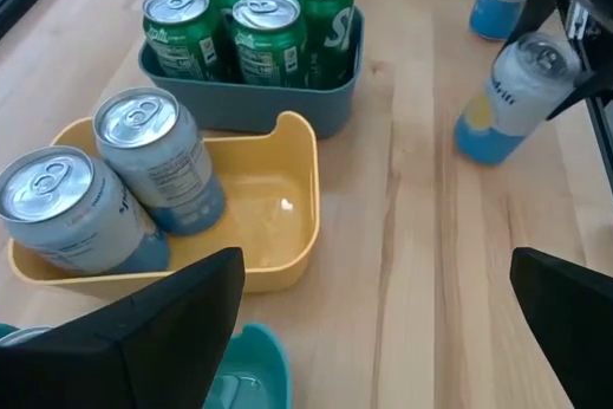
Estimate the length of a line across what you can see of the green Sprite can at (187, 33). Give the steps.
True size: about 5.6 cm
Edges: (148, 41), (215, 29)
Size in the image = sqrt((215 - 148)^2 + (41 - 29)^2) = 68 px
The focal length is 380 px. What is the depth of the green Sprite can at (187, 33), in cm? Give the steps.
Distance = focal length * true size / size in the image = 380 * 5.6 / 68 = 31.3 cm
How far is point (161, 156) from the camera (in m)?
0.251
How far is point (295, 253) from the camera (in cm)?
33.8
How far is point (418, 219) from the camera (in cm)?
36.7
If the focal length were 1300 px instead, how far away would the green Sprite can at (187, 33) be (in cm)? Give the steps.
Distance = focal length * true size / size in the image = 1300 * 5.6 / 68 = 107.1 cm
